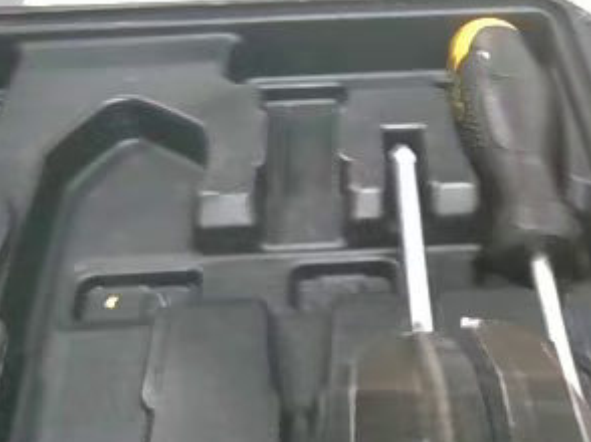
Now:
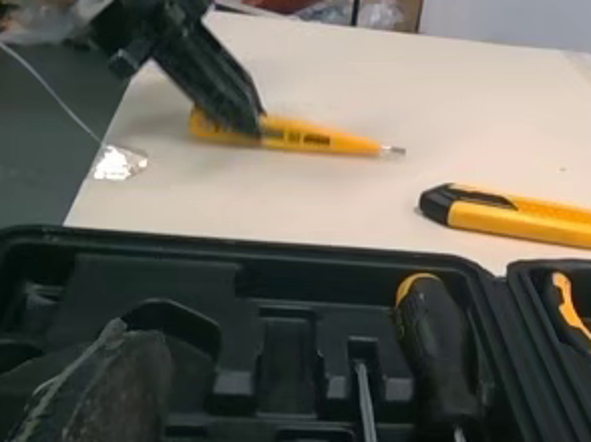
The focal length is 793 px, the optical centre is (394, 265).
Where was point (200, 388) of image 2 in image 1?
[187, 217]
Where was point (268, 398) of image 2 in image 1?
[281, 220]
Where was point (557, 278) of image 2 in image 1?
out of view
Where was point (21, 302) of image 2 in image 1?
out of view
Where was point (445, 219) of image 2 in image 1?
out of view
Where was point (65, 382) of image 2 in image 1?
on the gripper
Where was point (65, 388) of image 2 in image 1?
on the gripper
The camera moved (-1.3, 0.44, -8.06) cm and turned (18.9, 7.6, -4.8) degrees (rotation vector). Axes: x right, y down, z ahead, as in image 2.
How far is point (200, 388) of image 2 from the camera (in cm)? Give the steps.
In image 1: (187, 217)
Lens distortion: small
Without the rotation = (187, 217) rotated by (-18.9, -7.6, 4.8) degrees = (54, 464)
Disparity in x = 54 - 200 = -146 px
Pixels from centre = 54 - 394 = -340 px
Depth = (focal length * move right - pixels from centre * move ahead) / disparity = (793 * (-1.3) - (-340) * (-8.06)) / (-146) = (-1030.9 - 2740.4) / (-146) = -3771.3 / (-146) = 25.8 cm
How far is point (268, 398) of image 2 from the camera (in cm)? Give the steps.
In image 1: (281, 220)
Lens distortion: small
Without the rotation = (281, 220) rotated by (-18.9, -7.6, 4.8) degrees = (157, 475)
Disparity in x = 157 - 268 = -111 px
Pixels from centre = 157 - 394 = -237 px
Depth = (focal length * move right - pixels from centre * move ahead) / disparity = (793 * (-1.3) - (-237) * (-8.06)) / (-111) = (-1030.9 - 1910.22) / (-111) = -2941.12 / (-111) = 26.5 cm
